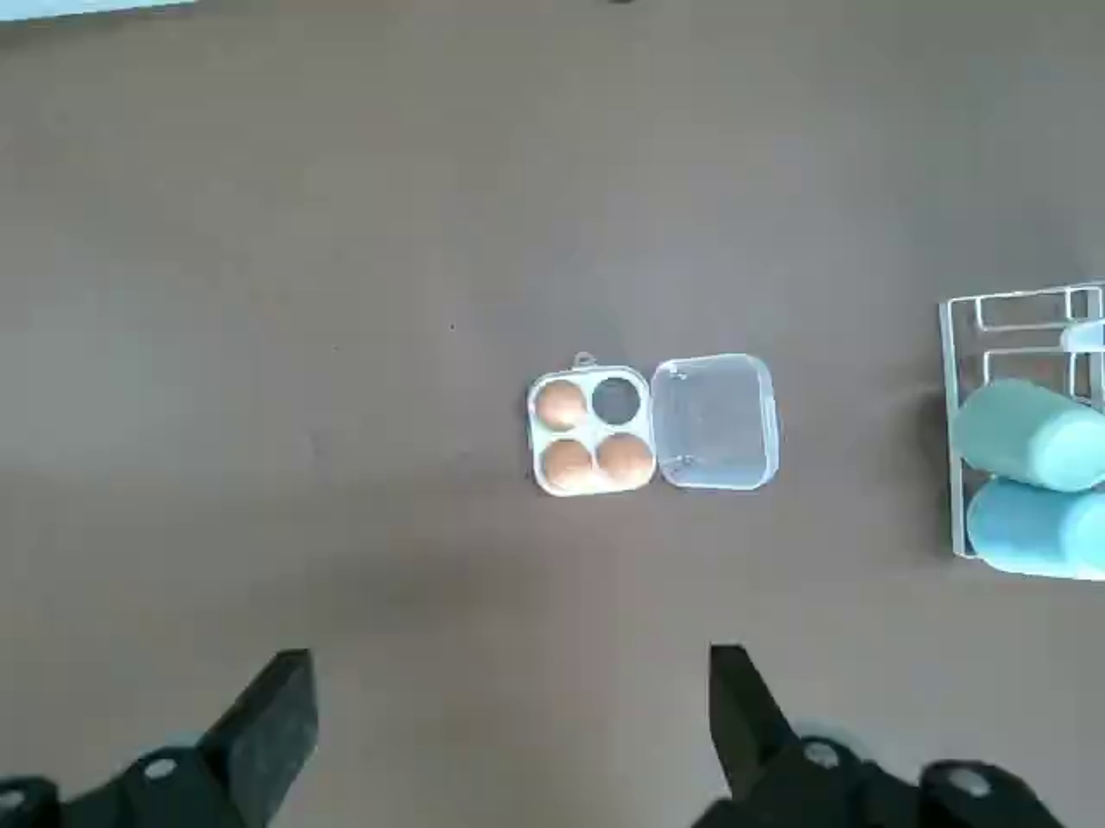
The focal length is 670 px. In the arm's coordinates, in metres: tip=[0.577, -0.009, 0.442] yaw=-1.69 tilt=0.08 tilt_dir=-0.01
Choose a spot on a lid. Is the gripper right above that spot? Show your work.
Lid: at (715, 425)
Spot straight below the gripper: (550, 465)
Offset right in the picture ≈ 0.137 m
Offset up in the picture ≈ 0.033 m
Picture right, in the arm's axes = (cos(yaw), sin(yaw)) = (cos(-1.69), sin(-1.69)) = (-0.119, -0.993)
Picture up, in the arm's axes = (-sin(yaw), cos(yaw)) = (0.993, -0.119)
Move = offset right * picture right + offset up * picture up = 0.137 * (-0.119, -0.993) + 0.033 * (0.993, -0.119) = (0.016, -0.140) m
Target = tip + move = (0.577, -0.009) + (0.016, -0.140) = (0.593, -0.149) m
Length of the move = sqrt(0.016^2 + (-0.140)^2) = 0.141 m
Lined up (within 0.02 m)? 0.141 >= 0.02, so no
